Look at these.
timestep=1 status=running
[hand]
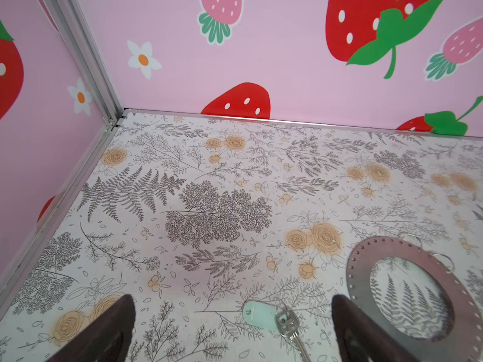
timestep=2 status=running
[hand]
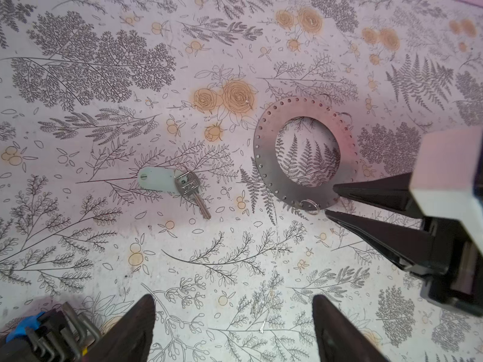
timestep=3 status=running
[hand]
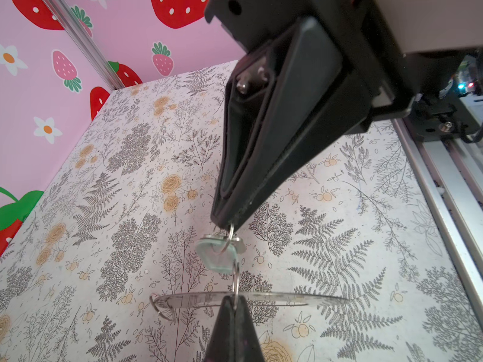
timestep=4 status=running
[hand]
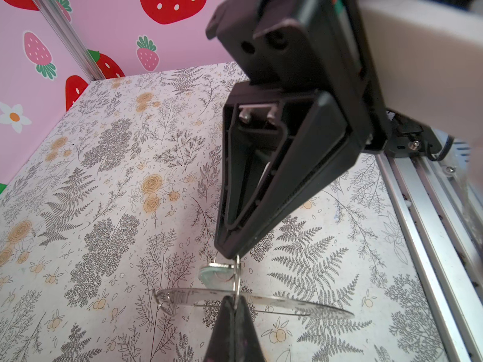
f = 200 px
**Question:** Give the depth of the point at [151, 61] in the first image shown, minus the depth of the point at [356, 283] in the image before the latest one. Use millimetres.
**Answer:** 170mm

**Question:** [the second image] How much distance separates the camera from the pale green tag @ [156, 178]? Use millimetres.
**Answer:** 206mm

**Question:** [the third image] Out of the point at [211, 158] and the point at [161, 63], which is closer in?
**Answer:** the point at [211, 158]

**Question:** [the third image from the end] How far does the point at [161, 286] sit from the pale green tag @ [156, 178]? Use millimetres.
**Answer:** 99mm

